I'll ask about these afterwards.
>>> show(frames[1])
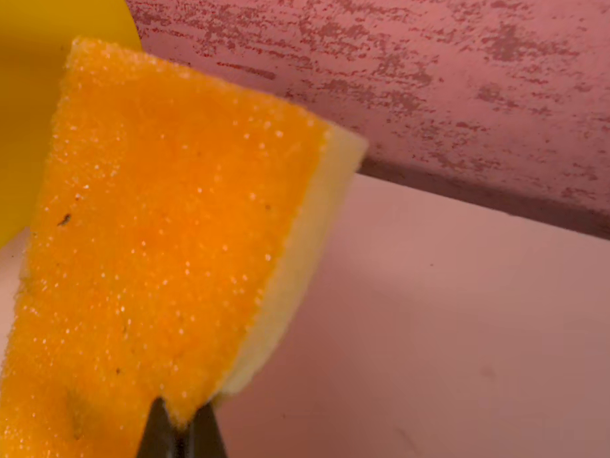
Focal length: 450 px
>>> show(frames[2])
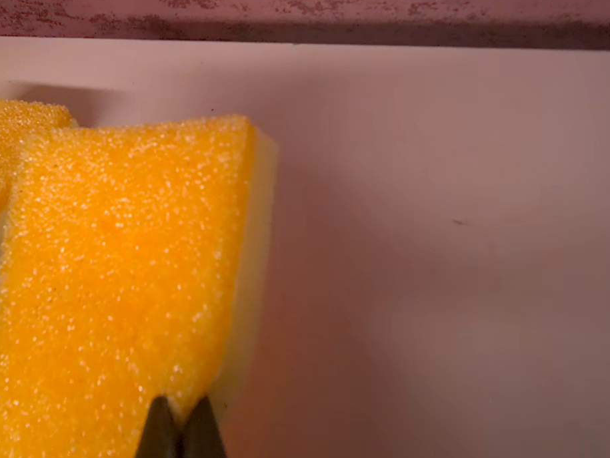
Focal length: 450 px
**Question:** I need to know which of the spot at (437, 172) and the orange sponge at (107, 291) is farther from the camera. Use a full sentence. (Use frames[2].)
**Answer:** Of the spot at (437, 172) and the orange sponge at (107, 291), the one with the larger depth is the spot at (437, 172).

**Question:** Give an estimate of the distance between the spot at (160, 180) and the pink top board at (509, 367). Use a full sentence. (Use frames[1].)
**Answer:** The pink top board at (509, 367) lies at a distance from the spot at (160, 180) of about 152 mm.

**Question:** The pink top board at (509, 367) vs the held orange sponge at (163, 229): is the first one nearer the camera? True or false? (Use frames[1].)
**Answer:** False.

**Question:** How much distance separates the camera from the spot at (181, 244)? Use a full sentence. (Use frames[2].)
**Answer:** The distance from the camera to the spot at (181, 244) is 91 mm.

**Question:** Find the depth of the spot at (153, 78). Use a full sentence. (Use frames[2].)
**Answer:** The distance between the camera and the spot at (153, 78) comes out to 215 mm.

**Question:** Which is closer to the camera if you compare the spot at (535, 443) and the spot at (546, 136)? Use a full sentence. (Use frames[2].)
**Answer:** The nearer to the camera, of the spot at (535, 443) and the spot at (546, 136), is the spot at (535, 443).

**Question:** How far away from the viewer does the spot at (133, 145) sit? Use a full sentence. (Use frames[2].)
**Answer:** Looking through the camera, the spot at (133, 145) is about 103 mm away.

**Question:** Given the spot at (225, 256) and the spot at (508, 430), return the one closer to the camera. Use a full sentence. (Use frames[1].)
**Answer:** Between the spot at (508, 430) and the spot at (225, 256), the nearer to the camera turns out to be the spot at (225, 256).

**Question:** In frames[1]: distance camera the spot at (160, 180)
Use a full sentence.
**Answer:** The spot at (160, 180) lies at roughly 88 mm from the camera.

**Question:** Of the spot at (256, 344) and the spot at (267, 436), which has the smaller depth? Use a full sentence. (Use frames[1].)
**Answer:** Between the spot at (256, 344) and the spot at (267, 436), the lens is nearest to the spot at (256, 344).

